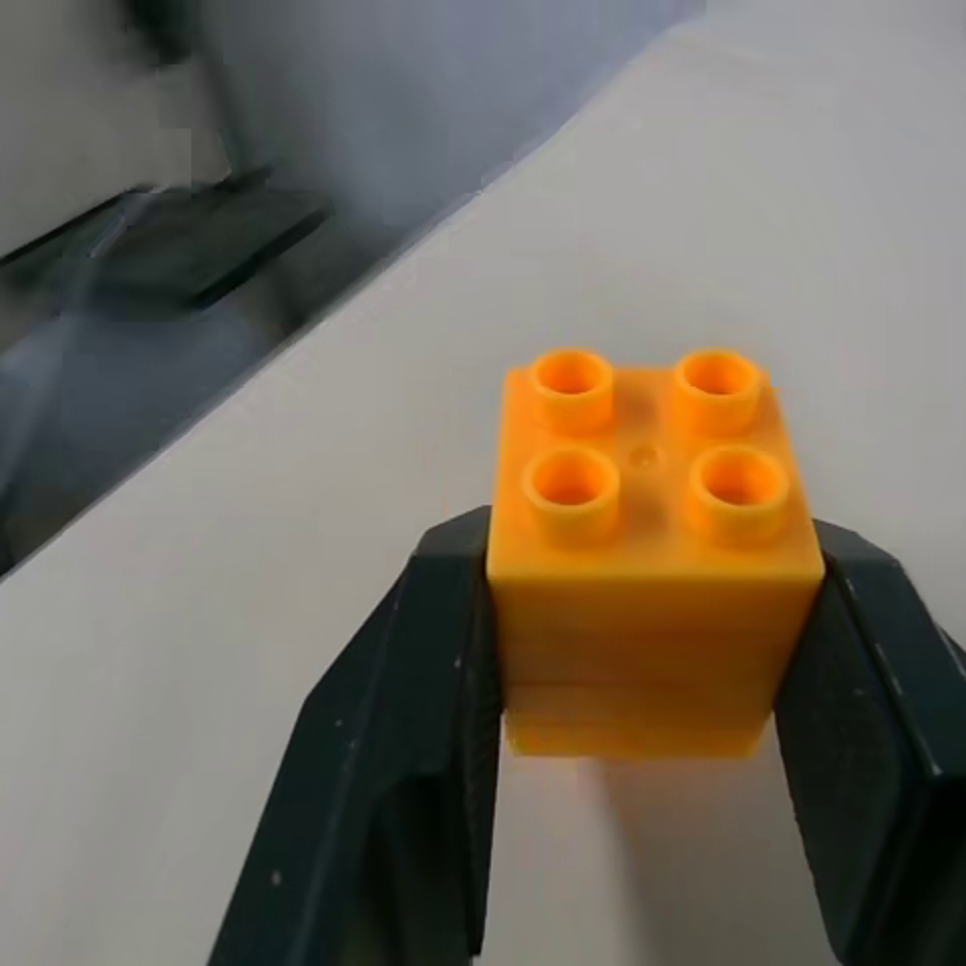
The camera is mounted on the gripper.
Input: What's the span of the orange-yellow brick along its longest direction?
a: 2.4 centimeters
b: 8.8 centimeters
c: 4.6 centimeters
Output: c
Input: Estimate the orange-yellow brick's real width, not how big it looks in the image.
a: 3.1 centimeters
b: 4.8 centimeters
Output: a
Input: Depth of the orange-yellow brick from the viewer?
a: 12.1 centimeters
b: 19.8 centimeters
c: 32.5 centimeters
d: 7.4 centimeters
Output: d
